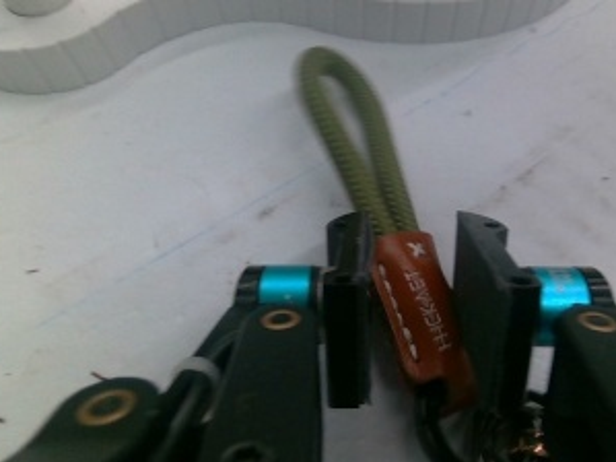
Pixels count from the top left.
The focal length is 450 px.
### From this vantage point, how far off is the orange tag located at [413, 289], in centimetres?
That's 9 centimetres.

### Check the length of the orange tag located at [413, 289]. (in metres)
close to 0.04 metres

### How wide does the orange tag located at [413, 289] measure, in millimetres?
It's about 13 millimetres across.

